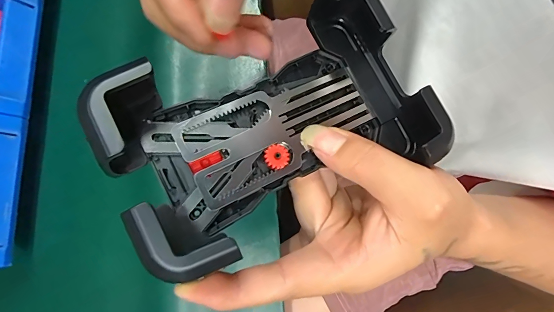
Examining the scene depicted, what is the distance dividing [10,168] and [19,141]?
0.077ft

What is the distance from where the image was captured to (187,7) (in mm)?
146

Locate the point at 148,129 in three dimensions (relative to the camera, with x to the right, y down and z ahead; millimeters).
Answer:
(-58, -12, 150)

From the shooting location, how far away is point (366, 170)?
14.7cm

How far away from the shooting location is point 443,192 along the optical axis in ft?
0.467

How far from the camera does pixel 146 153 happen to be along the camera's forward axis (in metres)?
0.148

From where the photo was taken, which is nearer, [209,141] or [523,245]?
[209,141]

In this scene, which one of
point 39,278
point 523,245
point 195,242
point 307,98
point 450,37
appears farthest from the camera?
point 39,278

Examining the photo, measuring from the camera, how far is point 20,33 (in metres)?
0.296

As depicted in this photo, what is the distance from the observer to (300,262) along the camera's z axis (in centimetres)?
14.4

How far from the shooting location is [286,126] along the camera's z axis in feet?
0.536

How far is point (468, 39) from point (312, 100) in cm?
15.1

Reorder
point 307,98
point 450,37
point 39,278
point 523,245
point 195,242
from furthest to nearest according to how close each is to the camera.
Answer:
point 39,278
point 450,37
point 523,245
point 307,98
point 195,242

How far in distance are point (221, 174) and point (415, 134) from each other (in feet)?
0.318

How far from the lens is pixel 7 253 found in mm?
261

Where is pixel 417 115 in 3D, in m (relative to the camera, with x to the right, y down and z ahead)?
(0.070, -0.020, 0.166)

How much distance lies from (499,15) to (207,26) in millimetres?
193

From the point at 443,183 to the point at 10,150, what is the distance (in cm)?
32.1

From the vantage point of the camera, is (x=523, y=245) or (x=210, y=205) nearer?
(x=210, y=205)

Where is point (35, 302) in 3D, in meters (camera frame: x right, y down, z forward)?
(-0.206, 0.125, 0.285)

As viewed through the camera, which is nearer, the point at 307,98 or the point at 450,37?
the point at 307,98

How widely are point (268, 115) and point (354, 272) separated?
0.082 metres

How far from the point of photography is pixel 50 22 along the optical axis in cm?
32.8
